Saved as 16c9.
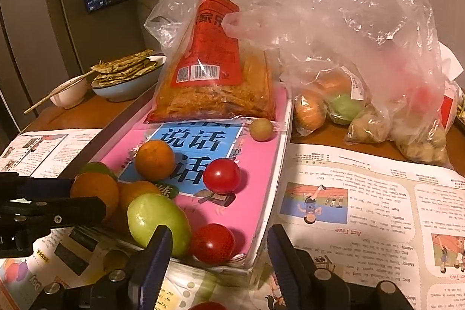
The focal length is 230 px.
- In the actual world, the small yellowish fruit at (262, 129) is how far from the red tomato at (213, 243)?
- 14.6 cm
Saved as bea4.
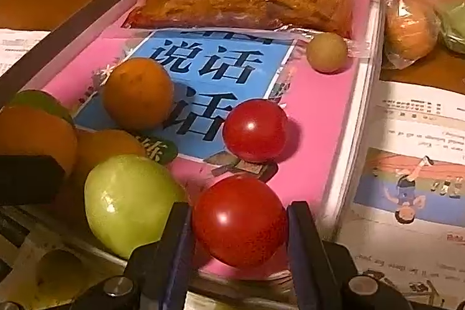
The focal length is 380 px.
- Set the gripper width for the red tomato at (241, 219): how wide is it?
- 2.8 cm
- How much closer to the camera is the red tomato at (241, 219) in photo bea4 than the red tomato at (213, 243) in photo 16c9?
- 3.5 cm
